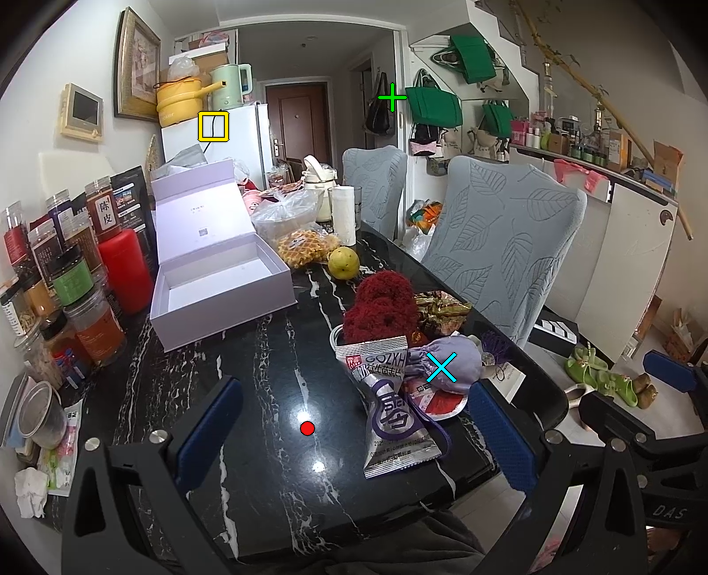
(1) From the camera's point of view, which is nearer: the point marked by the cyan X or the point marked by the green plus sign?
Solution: the point marked by the cyan X
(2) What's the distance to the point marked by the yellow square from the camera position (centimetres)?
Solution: ~90.1 centimeters
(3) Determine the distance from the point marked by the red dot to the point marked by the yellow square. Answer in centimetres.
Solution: ~124.2 centimeters
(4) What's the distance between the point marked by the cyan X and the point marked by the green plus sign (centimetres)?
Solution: ~231.6 centimeters
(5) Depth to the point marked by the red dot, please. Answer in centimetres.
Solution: ~23.6 centimeters
